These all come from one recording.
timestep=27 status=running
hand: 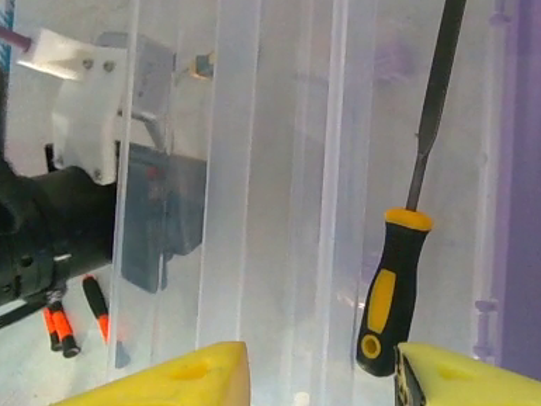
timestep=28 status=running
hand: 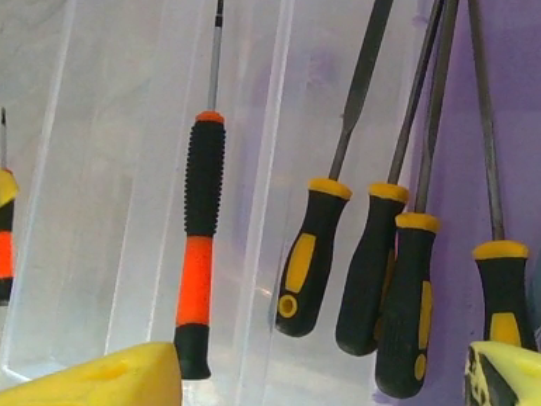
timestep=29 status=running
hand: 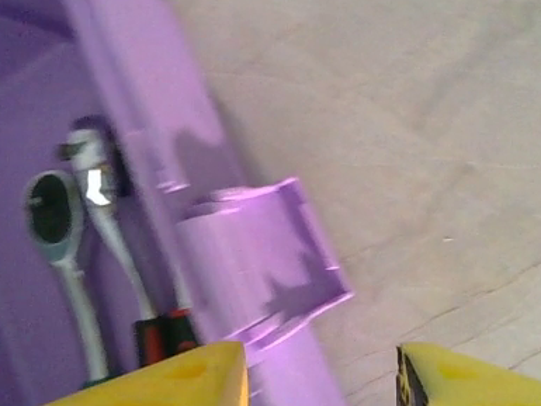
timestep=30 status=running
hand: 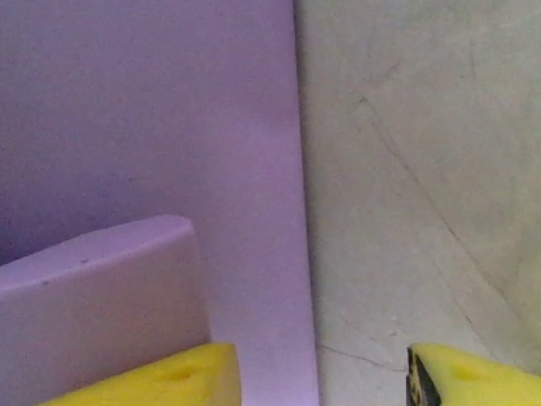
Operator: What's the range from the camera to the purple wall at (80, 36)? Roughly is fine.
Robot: 81 mm.
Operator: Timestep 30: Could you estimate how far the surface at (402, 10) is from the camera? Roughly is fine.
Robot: 86 mm.
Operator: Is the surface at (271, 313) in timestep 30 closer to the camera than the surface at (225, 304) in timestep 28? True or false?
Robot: True.
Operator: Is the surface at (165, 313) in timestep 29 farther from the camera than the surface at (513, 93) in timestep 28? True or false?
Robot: False.
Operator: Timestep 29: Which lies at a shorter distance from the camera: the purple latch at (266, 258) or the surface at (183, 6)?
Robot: The purple latch at (266, 258).
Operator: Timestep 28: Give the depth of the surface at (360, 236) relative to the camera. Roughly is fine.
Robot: 209 mm.
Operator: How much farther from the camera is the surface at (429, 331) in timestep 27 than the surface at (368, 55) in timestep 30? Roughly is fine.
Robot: 184 mm.
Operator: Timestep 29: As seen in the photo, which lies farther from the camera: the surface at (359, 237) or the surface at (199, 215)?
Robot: The surface at (359, 237).
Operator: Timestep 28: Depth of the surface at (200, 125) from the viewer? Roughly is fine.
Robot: 208 mm.
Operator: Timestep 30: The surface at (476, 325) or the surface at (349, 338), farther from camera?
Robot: The surface at (349, 338).
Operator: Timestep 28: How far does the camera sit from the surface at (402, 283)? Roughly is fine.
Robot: 186 mm.
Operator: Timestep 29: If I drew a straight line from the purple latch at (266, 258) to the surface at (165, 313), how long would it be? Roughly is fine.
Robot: 69 mm.
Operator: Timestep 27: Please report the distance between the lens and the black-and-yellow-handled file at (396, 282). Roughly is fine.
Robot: 195 mm.
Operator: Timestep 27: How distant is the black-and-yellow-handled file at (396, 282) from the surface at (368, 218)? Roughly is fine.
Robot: 114 mm.
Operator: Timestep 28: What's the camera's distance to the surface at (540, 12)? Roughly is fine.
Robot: 251 mm.
